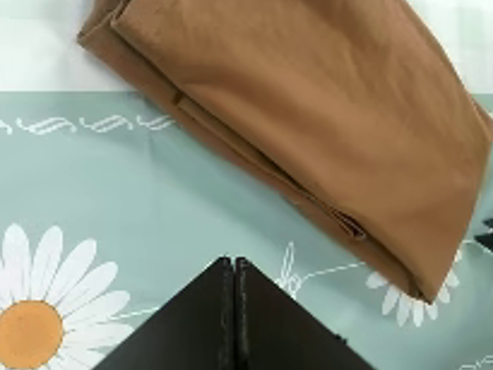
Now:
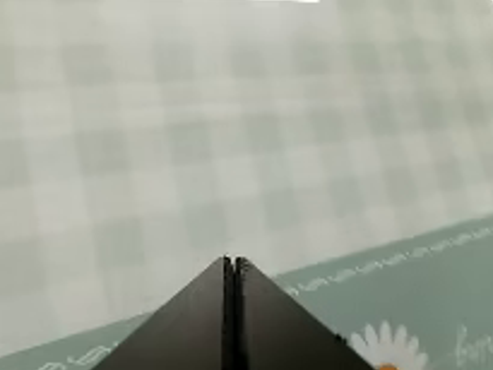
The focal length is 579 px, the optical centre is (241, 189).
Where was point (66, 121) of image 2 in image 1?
out of view
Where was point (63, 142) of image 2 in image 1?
out of view
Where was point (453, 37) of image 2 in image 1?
out of view
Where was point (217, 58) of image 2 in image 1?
out of view
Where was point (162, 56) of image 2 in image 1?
out of view
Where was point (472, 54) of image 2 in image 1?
out of view
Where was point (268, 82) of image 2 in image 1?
out of view
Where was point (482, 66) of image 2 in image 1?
out of view
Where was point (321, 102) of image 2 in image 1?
out of view
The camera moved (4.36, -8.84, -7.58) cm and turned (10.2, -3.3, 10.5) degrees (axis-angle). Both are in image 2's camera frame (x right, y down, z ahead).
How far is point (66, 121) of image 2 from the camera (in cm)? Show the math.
Match in image 1: out of view, so can't triangulate
Depth ≈ 45.4 cm
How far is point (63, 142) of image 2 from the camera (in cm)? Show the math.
Match in image 1: out of view, so can't triangulate
Depth ≈ 44.9 cm
